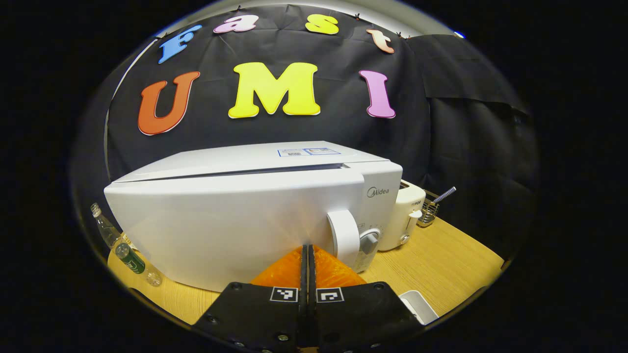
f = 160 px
Going straight from the microwave oven seen at x=255, y=211 to the door handle seen at x=344, y=237 covers 7.6cm.
Of the door handle seen at x=344, y=237 and the spot at pixel x=337, y=101, the one farther from the camera is the spot at pixel x=337, y=101.
The depth of the spot at pixel x=336, y=141 exceeds that of the spot at pixel x=213, y=177 by 50.1cm.
